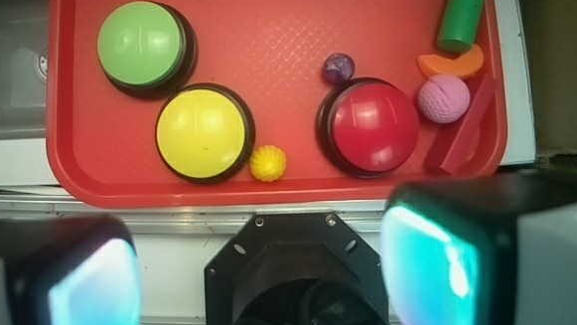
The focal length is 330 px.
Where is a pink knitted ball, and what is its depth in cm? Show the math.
Position in the image: (442, 98)
Edges: (426, 116), (462, 80)
Size in the image = √((462 − 426)² + (116 − 80)²) = 51 px
Real size ≈ 4.3 cm
Depth = focal length × real size ÷ size in the image = 330 × 4.3 ÷ 51 = 27.8 cm
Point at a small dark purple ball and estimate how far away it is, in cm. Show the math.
Position in the image: (338, 67)
Edges: (325, 81), (350, 56)
Size in the image = √((350 − 325)² + (81 − 56)²) = 35 px
Real size ≈ 3.0 cm
Depth = focal length × real size ÷ size in the image = 330 × 3.0 ÷ 35 = 28.3 cm
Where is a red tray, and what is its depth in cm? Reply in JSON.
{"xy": [259, 25], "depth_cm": 30.6}
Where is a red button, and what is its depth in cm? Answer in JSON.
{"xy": [370, 123], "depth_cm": 26.1}
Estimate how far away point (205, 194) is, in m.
0.278
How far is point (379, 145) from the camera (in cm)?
26.0
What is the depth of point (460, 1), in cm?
28.0
